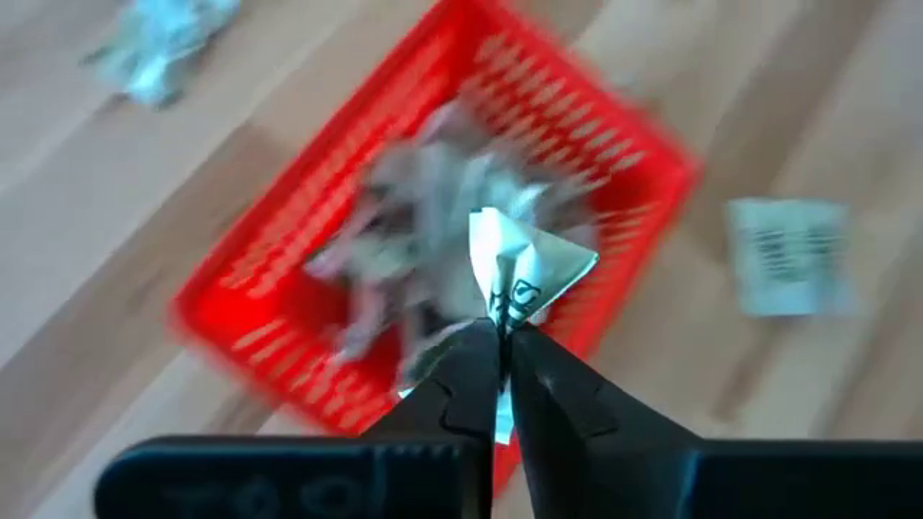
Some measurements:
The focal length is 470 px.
Query: Based on this wrist cam shot, is the red basket at pixel (x=434, y=245) left of where the TCP is now?
Result: yes
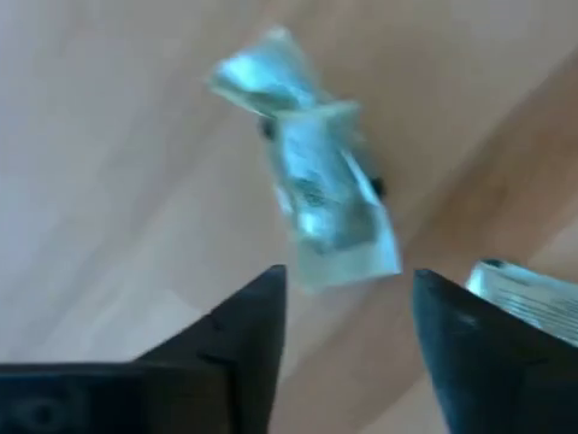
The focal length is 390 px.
Query: Based on this wrist cam shot, is the crumpled packet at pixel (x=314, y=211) left of where the TCP is now?
Result: yes
